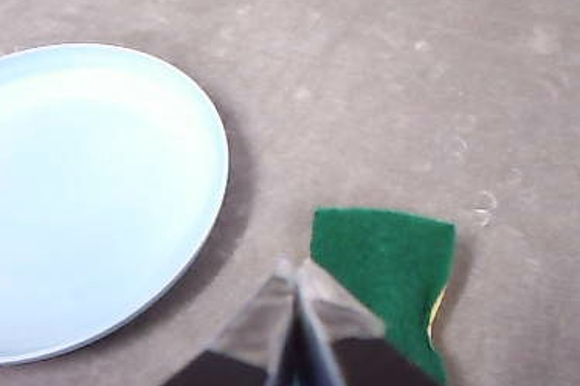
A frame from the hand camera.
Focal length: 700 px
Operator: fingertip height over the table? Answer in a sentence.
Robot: The tool tip's height over the table is 193mm.
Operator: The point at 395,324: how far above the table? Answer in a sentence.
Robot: The point at 395,324 is 30mm above the table.
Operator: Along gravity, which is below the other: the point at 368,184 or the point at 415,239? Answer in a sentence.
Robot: Of the point at 368,184 and the point at 415,239, the point at 368,184 is lower.
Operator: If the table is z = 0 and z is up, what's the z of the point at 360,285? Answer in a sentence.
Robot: Measured up from the table, the point at 360,285 is at 29mm.
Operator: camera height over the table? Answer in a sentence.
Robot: The camera is 314mm above the table.
